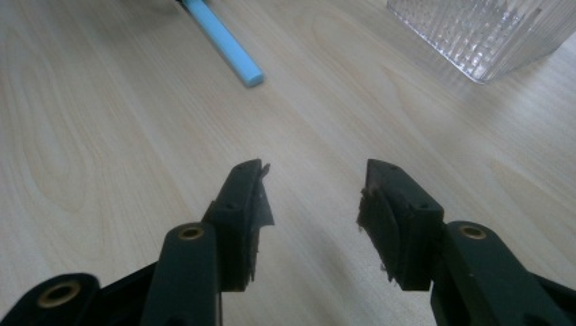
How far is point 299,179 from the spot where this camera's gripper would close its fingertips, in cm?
4.5

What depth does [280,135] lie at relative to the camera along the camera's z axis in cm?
17.1

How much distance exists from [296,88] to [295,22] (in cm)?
6.6

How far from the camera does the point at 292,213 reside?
0.148 meters

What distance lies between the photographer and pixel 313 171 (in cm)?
15.9

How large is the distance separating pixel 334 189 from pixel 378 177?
0.066m

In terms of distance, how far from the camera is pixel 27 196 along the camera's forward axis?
0.505 ft

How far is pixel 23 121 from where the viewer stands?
0.584ft

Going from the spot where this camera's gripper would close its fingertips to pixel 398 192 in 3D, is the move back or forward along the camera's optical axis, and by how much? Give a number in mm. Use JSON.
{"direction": "back", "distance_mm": 34}

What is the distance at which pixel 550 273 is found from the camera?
0.436ft

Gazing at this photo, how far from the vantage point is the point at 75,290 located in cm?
5.4

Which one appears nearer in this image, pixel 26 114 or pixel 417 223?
pixel 417 223

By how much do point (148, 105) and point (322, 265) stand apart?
0.140 meters

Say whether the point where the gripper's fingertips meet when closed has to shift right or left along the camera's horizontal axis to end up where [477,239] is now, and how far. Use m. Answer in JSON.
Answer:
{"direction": "right", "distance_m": 0.032}

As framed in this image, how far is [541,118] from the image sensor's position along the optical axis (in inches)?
6.83

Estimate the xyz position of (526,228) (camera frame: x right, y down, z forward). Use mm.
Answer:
(116, 32, 143)

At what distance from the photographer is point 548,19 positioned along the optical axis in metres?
0.154

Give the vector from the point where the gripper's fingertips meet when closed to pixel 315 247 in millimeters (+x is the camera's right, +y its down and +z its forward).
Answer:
(5, 34, 27)

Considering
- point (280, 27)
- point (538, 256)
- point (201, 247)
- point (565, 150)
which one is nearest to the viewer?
point (201, 247)

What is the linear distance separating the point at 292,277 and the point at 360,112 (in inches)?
4.05

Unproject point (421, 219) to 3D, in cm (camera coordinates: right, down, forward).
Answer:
(3.2, 1.4, 7.0)

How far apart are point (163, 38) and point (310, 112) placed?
0.124 meters

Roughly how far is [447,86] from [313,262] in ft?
0.460

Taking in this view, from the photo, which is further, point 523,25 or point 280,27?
point 280,27

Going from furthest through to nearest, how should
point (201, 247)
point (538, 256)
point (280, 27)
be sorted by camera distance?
point (280, 27) → point (538, 256) → point (201, 247)

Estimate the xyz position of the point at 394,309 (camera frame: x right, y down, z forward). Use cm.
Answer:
(4.6, 6.3, 12.7)

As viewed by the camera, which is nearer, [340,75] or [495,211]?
[495,211]
